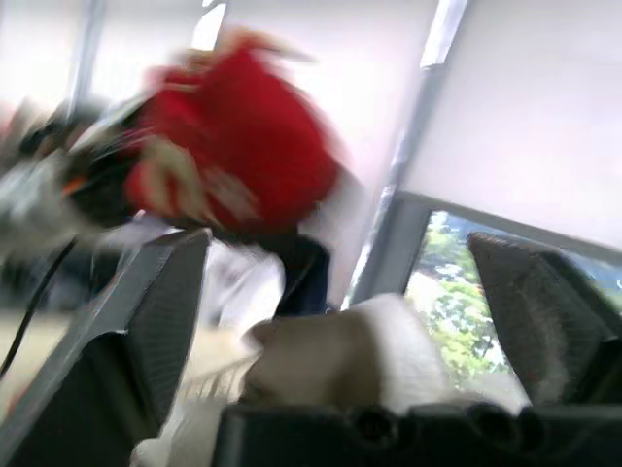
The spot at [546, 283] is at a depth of 3 inches.
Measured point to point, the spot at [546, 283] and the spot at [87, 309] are 3 inches apart.
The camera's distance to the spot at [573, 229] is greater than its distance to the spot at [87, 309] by 28 inches.
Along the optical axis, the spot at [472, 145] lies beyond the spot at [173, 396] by 34 inches.
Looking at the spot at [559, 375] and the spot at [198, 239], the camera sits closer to the spot at [559, 375].
